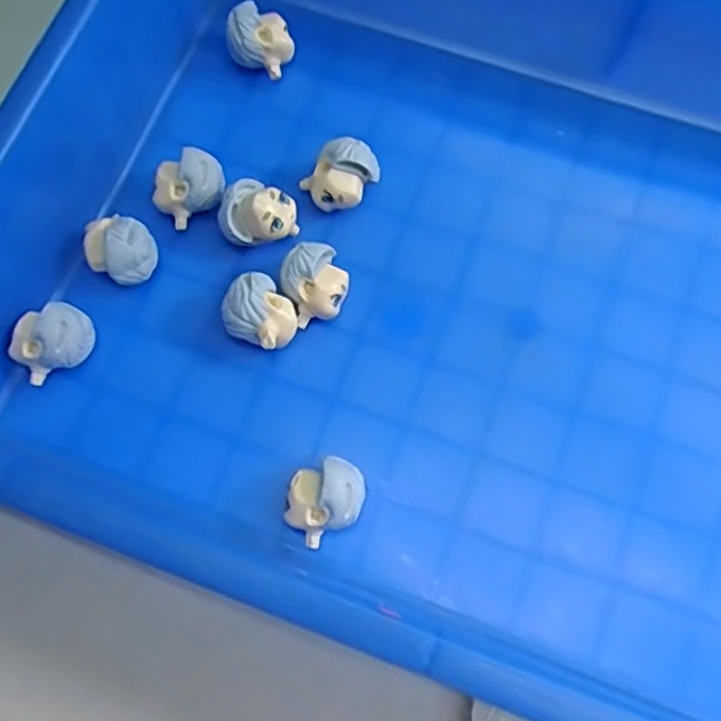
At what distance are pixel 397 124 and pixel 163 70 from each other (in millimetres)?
99

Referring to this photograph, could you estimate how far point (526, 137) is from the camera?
0.288 metres

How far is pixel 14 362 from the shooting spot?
0.809ft

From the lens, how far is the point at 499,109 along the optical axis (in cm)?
29.4

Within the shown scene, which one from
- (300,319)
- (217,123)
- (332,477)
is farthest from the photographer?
(217,123)

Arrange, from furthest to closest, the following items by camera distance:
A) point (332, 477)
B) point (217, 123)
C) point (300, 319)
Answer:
1. point (217, 123)
2. point (300, 319)
3. point (332, 477)

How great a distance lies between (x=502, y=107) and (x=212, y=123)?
0.122 metres

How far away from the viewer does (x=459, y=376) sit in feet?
0.845

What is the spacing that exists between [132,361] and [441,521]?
5.03 inches

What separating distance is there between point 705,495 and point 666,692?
0.066 meters

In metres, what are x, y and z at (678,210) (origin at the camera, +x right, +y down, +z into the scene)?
(0.125, -0.059, 0.273)

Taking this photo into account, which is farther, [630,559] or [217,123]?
[217,123]

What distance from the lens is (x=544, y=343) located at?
0.851 feet

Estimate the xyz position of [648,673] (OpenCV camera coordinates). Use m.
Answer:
(0.093, 0.101, 0.224)

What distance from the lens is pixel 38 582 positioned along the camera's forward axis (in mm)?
245

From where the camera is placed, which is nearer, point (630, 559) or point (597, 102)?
point (630, 559)

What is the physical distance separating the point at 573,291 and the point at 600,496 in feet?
0.254

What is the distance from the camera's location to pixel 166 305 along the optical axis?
269 millimetres

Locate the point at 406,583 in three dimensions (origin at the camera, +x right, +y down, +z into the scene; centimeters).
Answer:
(1.6, 7.5, 23.4)

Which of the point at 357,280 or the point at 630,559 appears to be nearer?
the point at 630,559

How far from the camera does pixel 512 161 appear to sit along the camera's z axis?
285 millimetres

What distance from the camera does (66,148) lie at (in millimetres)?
249

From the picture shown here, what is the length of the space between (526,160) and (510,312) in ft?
0.223
